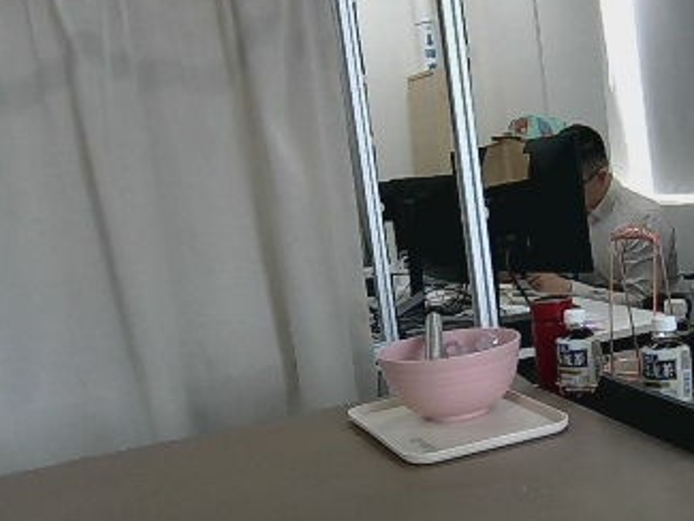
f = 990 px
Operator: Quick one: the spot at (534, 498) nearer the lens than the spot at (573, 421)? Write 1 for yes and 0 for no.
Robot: 1
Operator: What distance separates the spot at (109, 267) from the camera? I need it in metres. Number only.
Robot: 1.98
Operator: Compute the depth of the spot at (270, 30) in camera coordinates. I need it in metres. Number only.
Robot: 2.02
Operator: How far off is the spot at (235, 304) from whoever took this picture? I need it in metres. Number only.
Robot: 2.03
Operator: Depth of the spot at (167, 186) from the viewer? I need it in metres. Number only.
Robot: 2.01
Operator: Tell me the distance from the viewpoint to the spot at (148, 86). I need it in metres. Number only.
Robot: 2.00
